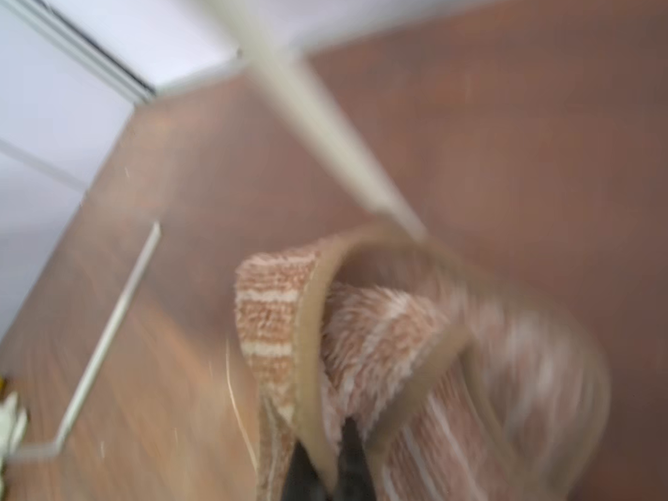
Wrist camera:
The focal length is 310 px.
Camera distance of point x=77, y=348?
31.8 cm
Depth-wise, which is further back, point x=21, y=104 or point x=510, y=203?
point x=21, y=104
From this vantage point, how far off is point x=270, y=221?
23.1 cm
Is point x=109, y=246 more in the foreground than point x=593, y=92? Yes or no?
no
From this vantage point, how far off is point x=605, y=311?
11.6 cm
